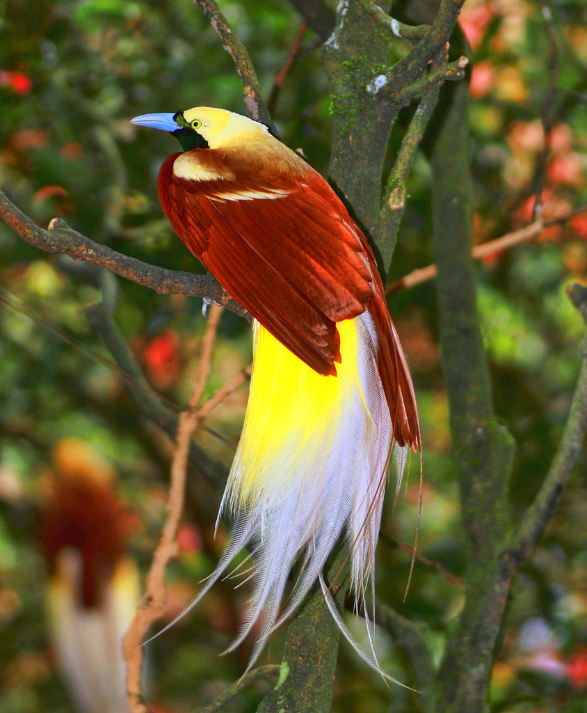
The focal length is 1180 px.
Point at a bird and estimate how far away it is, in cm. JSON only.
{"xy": [298, 359], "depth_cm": 89.4}
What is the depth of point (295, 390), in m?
0.895
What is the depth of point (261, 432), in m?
0.914
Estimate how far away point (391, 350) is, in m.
0.853
